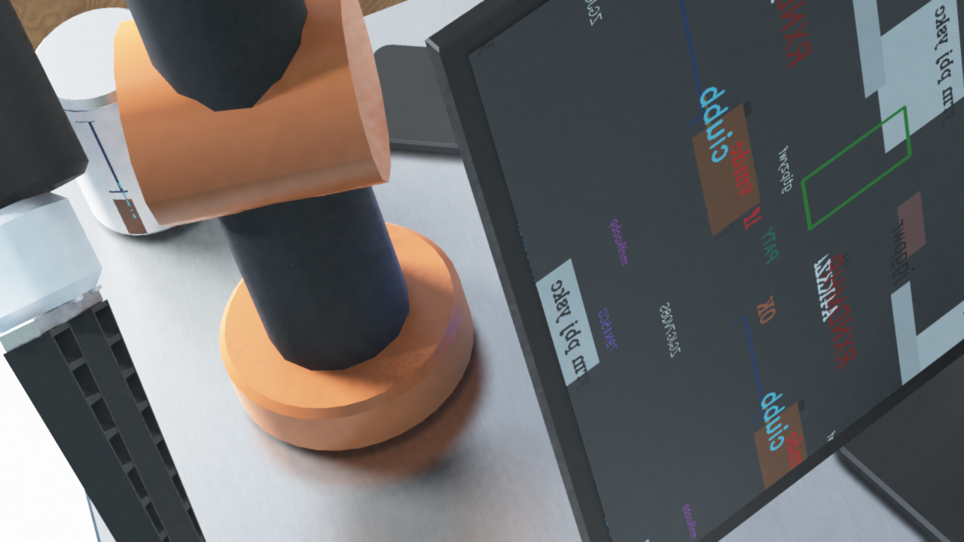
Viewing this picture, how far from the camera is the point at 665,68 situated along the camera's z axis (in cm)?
87.0

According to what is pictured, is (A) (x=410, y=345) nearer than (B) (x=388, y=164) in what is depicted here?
No

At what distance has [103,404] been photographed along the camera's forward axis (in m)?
0.860

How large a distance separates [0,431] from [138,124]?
3.900 feet

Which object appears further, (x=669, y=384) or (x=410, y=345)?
(x=410, y=345)

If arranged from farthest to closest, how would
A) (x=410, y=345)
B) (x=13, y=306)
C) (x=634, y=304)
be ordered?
(x=410, y=345), (x=634, y=304), (x=13, y=306)

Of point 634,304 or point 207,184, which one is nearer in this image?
point 634,304

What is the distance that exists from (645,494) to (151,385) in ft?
1.337

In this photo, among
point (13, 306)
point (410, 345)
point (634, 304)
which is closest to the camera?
point (13, 306)

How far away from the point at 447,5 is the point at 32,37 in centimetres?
50.9

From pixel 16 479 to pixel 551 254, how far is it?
1429 mm

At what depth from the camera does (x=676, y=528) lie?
1044 mm

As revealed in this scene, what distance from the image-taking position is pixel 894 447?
121.5 cm

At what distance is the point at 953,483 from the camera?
119.6cm

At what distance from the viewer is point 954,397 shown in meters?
1.226

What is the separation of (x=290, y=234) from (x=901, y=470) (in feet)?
1.007

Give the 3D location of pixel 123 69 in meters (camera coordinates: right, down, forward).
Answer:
(-0.160, -0.090, 1.146)

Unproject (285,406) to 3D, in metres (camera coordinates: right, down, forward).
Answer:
(-0.097, 0.067, 1.274)

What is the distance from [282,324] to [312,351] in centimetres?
2.2

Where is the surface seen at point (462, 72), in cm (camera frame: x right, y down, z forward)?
(-0.6, -6.3, 81.1)

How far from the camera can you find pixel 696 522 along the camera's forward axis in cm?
105.0

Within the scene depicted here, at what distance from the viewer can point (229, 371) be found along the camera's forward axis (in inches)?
51.09

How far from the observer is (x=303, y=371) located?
1284 millimetres
